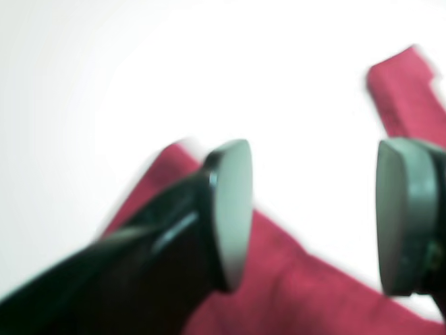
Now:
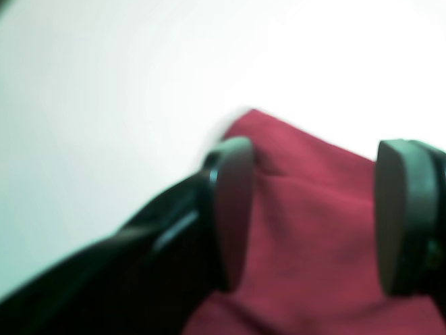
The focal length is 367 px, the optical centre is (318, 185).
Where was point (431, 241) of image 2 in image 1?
on the gripper
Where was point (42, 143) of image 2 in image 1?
out of view
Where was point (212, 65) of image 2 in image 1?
[83, 198]
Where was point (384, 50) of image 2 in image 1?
[295, 201]
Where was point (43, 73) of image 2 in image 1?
out of view
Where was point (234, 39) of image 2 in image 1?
[119, 165]
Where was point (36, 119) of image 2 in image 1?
out of view
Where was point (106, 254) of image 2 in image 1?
on the gripper
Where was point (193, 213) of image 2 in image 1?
on the gripper
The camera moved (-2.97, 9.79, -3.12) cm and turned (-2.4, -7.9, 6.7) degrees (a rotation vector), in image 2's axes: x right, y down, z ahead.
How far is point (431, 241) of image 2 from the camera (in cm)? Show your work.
Match in image 1: it moves with the camera, so can't triangulate
Depth by eye ≈ 8.6 cm
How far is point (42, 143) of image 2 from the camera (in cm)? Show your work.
Match in image 1: out of view, so can't triangulate
Depth by eye ≈ 23.2 cm
